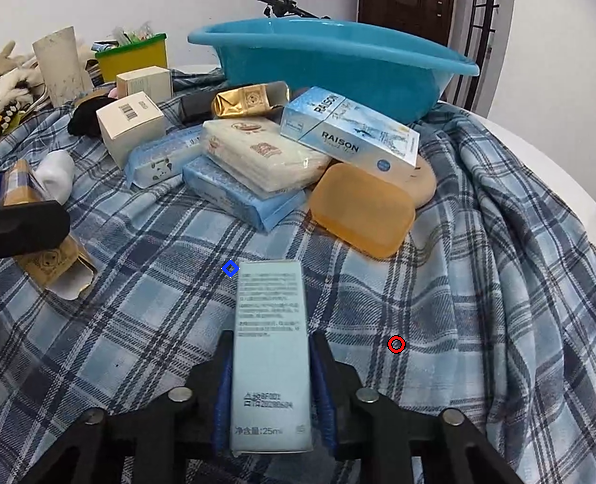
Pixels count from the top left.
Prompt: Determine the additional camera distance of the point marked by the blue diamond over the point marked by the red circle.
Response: 1.5 inches

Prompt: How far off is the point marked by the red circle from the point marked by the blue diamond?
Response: 3.6 inches

